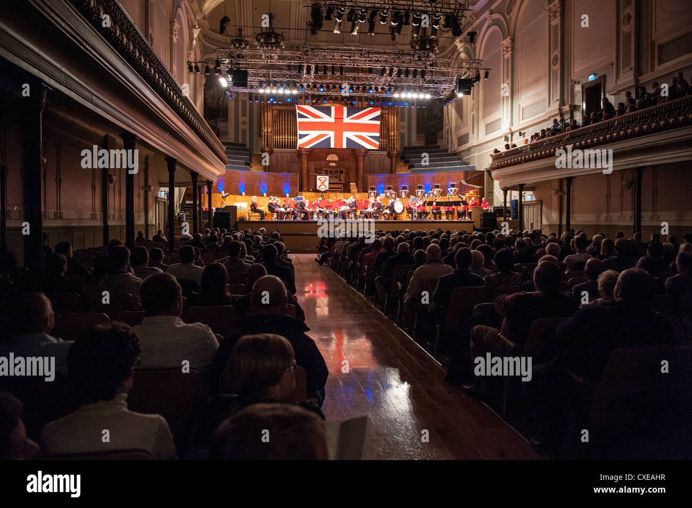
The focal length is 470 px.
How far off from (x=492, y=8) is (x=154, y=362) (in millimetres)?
22252

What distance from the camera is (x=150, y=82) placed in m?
7.58

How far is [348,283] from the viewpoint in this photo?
9.99 m

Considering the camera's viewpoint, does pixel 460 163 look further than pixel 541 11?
Yes

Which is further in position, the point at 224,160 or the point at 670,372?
the point at 224,160

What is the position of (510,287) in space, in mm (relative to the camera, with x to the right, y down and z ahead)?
(1399, 286, 4043)

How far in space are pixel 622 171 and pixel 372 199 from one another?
1149cm

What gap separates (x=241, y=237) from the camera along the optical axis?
924 cm

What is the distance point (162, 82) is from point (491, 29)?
1678 centimetres

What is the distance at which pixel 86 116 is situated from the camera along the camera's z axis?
8.40 metres

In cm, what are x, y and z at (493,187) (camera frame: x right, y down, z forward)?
(650, -294, 2095)

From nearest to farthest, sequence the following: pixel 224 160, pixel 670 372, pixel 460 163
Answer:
pixel 670 372 → pixel 224 160 → pixel 460 163

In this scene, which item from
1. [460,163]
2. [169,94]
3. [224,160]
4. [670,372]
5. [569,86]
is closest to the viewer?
[670,372]

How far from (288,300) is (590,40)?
1459 cm

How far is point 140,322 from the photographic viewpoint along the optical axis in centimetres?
285

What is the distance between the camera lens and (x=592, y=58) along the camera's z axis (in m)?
14.1

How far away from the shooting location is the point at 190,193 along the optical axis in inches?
832

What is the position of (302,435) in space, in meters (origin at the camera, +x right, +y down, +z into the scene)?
(-0.09, 0.39, 1.01)

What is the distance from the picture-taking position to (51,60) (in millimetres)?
4707

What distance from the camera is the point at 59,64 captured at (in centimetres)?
491

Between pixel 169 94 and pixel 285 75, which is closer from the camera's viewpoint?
pixel 169 94

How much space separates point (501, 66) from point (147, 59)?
16.2 meters

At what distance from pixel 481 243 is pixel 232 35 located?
22375mm
